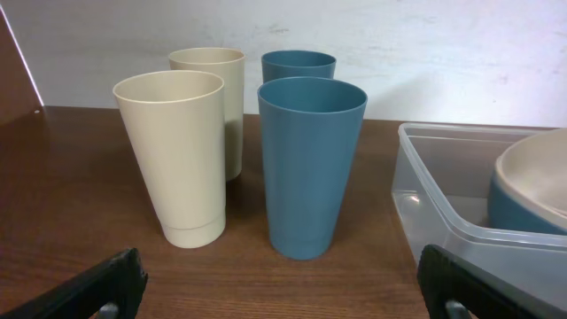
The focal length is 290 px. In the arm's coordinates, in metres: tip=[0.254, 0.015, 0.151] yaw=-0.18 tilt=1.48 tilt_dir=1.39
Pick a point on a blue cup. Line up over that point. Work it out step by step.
Blue cup: pixel (299, 200)
Spot straight below the gripper: below the picture
Gap right in the picture ≈ 0.017 m
Gap up in the picture ≈ 0.131 m
Picture right, in the arm's axes = (cos(yaw), sin(yaw)) = (cos(-0.18), sin(-0.18)) = (0.984, -0.179)
Picture up, in the arm's axes = (-sin(yaw), cos(yaw)) = (0.179, 0.984)
Move = gap right × picture right + gap up × picture up = 0.017 × (0.984, -0.179) + 0.131 × (0.179, 0.984) = (0.040, 0.126) m
New position = tip + move = (0.254, 0.015) + (0.040, 0.126) = (0.294, 0.141) m
Length of the move = √(0.040² + 0.126²) = 0.132 m
Lined up to begin with (within 0.02 m)? 0.132 ≥ 0.02, so no
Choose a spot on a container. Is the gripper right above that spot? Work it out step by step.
Container: pixel (449, 153)
Spot straight below the gripper: below the picture
Gap right in the picture ≈ 0.214 m
Gap up in the picture ≈ 0.250 m
Picture right, in the arm's axes = (cos(yaw), sin(yaw)) = (cos(-0.18), sin(-0.18)) = (0.984, -0.179)
Picture up, in the arm's axes = (-sin(yaw), cos(yaw)) = (0.179, 0.984)
Move = gap right × picture right + gap up × picture up = 0.214 × (0.984, -0.179) + 0.250 × (0.179, 0.984) = (0.255, 0.208) m
New position = tip + move = (0.254, 0.015) + (0.255, 0.208) = (0.509, 0.223) m
Length of the move = √(0.255² + 0.208²) = 0.329 m
Lined up (within 0.02 m)? 0.329 ≥ 0.02, so no
